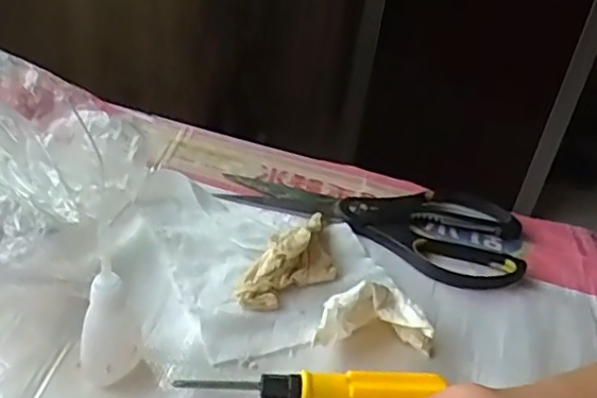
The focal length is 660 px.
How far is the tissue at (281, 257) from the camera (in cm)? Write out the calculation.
Endpoints: (234, 293), (328, 244)
Real span ≈ 6.8 cm
Span in pixels = sqrt((328 - 234)^2 + (293 - 244)^2) = 106 px
Distance from the camera = focal length * real span / span in pixels = 660 * 6.8 / 106 = 42.3 cm
